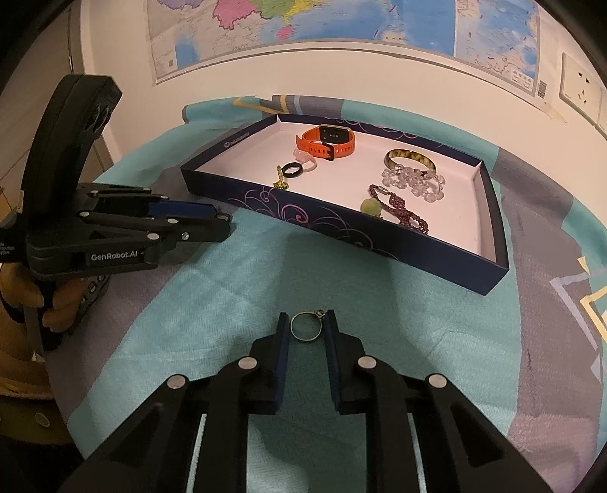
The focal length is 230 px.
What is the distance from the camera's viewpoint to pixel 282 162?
247mm

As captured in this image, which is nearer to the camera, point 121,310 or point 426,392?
point 426,392

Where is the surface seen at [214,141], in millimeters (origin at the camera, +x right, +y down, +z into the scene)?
(-146, -195, 318)

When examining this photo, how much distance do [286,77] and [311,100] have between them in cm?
7.7

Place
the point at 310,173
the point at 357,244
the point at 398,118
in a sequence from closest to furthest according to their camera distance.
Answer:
the point at 357,244
the point at 310,173
the point at 398,118

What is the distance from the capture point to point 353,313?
0.131m

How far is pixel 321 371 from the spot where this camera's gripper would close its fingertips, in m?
0.028

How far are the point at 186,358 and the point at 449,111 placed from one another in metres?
0.418

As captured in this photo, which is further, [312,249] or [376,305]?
[312,249]

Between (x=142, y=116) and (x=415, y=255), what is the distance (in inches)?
39.97

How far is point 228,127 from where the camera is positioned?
35.4cm

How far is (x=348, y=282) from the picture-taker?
145 millimetres

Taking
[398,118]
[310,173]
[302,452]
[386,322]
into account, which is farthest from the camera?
[398,118]

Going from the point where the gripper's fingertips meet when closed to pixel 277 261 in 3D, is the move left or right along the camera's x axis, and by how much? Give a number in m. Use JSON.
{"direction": "left", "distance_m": 0.020}

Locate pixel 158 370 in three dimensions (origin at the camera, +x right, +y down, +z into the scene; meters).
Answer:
(-0.089, 0.066, 0.109)

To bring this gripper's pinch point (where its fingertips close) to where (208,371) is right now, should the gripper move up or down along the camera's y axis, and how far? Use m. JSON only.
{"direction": "down", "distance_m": 0.024}

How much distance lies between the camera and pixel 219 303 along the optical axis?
13.9cm

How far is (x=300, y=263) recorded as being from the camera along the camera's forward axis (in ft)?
0.514

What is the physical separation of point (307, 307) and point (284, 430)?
0.071 metres

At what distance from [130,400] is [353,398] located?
0.133 metres

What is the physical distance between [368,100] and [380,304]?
0.333 metres

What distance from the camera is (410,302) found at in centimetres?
13.3

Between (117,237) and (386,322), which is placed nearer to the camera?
(117,237)

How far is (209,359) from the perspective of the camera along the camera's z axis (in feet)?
0.380

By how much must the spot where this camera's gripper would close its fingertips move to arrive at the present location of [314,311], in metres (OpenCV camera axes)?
(0.004, -0.008, 0.003)

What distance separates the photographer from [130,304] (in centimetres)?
13.8

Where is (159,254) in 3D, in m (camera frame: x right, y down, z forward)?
(-0.079, -0.004, 0.108)
